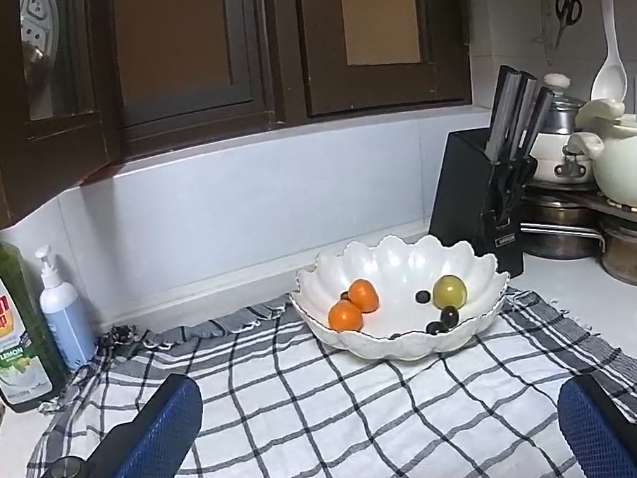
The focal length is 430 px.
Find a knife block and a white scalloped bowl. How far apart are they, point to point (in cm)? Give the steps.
Knife block: pixel (476, 209), depth ≈ 61.4 cm
White scalloped bowl: pixel (398, 268), depth ≈ 66.5 cm
Gap in the image plane ≈ 14.2 cm
Depth gap = 66.5 - 61.4 = 5.1 cm
Total distance = √(gap in the image plane² + depth gap²) = √(14.2² + 5.1²) = 15.1 cm
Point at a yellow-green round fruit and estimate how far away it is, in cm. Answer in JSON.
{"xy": [449, 291], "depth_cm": 57.1}
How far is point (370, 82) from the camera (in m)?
0.72
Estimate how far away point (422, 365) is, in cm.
48.8
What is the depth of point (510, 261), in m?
0.66
